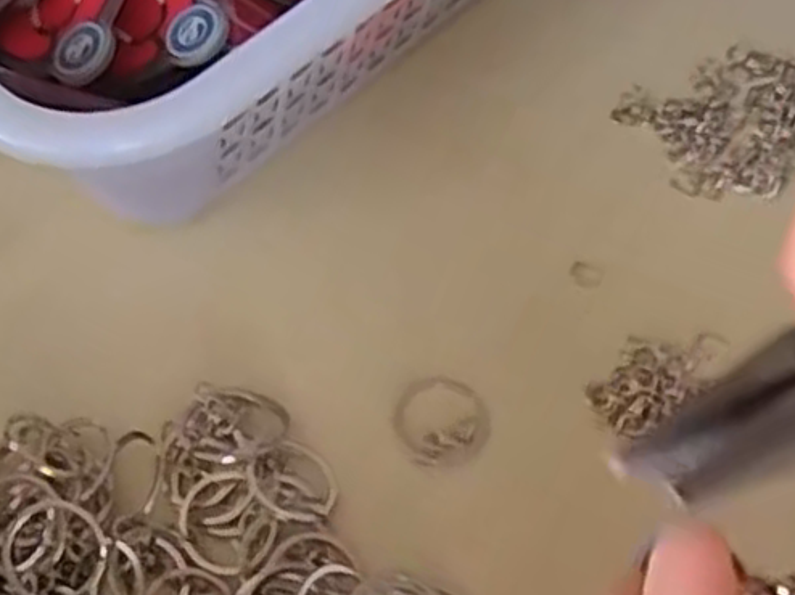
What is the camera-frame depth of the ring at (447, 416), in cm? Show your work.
Edge pixels: (391, 421), (491, 421)
Actual size parallel to the image plane ≈ 2.7 cm
Size in the image = 491 − 391 = 100 px
Focal length ≈ 1060 px
Distance = focal length × actual size / size in the image = 1060 × 2.7 / 100 = 28.6 cm
